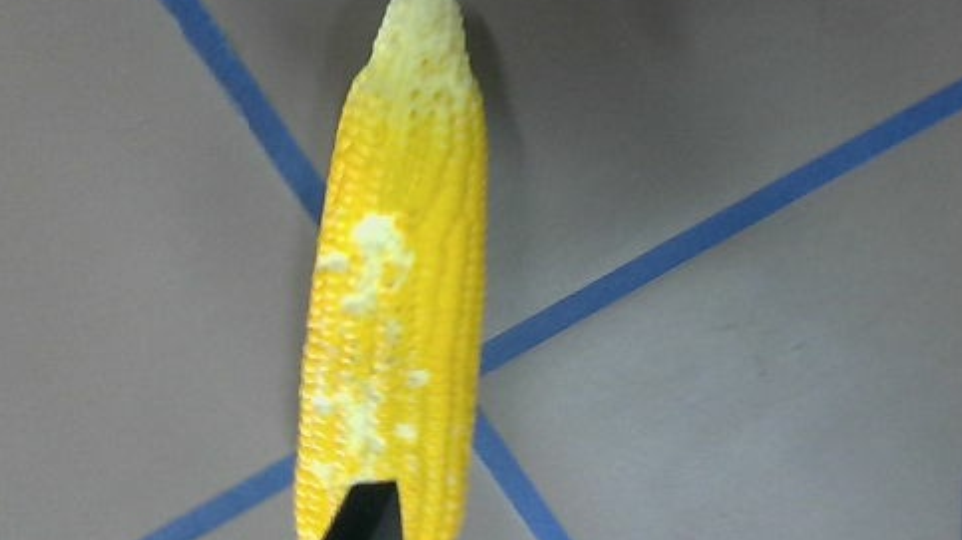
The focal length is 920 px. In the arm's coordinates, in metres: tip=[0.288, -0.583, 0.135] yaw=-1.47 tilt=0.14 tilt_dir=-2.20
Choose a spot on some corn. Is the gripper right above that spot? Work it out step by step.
Corn: pixel (403, 303)
Where the gripper would land: (596, 245)
Gap right in the image ~ -0.058 m
Gap up in the image ~ 0.000 m
Image right, in the arm's axes = (cos(yaw), sin(yaw)) = (cos(-1.47), sin(-1.47)) = (0.101, -0.995)
Image up, in the arm's axes = (-sin(yaw), cos(yaw)) = (0.995, 0.101)
Move = gap right * image right + gap up * image up = -0.058 * (0.101, -0.995) + 0.000 * (0.995, 0.101) = (-0.006, 0.058) m
New position = tip + move = (0.288, -0.583) + (-0.006, 0.058) = (0.282, -0.525) m
Length of the move = sqrt((-0.006)**2 + 0.058**2) = 0.058 m
Lined up (within 0.02 m)? 0.058 >= 0.02, so no
